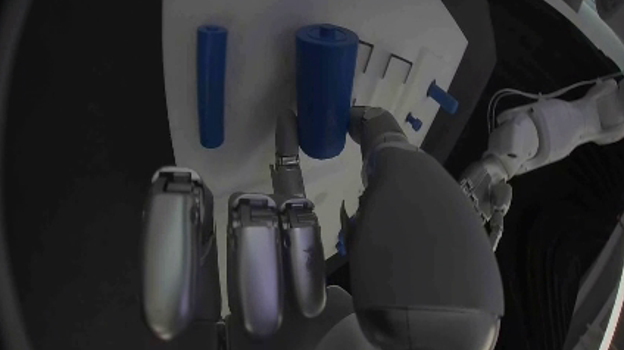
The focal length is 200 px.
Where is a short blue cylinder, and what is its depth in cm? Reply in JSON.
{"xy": [327, 53], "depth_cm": 9.0}
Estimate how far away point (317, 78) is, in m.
0.098
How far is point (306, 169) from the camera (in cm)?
18.3
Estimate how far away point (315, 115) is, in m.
0.111
